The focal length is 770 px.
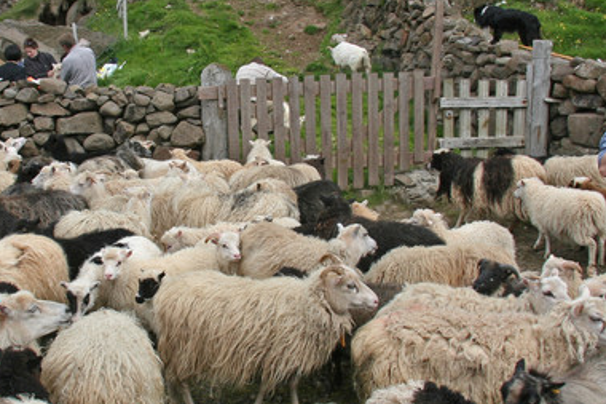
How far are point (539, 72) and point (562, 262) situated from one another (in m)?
6.86

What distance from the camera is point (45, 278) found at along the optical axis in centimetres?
706

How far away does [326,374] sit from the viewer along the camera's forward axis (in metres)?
6.41

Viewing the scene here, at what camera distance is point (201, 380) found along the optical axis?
596cm

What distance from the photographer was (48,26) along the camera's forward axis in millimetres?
19974

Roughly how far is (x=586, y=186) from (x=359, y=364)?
5.55m

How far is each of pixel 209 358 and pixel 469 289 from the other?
215 centimetres

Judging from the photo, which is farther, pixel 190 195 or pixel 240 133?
pixel 240 133

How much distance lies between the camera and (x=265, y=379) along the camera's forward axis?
19.0ft

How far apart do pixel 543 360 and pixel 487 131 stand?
827 centimetres

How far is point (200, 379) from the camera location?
5.92 meters

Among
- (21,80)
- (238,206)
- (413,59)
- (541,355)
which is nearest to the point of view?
(541,355)

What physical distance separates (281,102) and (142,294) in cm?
694

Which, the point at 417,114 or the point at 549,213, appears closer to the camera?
the point at 549,213

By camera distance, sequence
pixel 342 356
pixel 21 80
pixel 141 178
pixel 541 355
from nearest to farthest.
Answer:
pixel 541 355 < pixel 342 356 < pixel 141 178 < pixel 21 80

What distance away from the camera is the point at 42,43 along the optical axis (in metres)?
19.4

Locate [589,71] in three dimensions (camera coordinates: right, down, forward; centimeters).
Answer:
(450, -209, 1267)

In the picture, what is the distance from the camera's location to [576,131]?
12.8 metres

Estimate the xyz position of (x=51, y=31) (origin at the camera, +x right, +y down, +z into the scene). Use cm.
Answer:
(-671, -456, 1973)

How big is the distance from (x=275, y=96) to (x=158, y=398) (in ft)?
26.2

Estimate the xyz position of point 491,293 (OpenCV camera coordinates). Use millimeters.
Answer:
(1580, 764, 6740)

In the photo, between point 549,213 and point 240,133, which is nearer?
point 549,213

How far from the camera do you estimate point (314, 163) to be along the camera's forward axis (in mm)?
12434
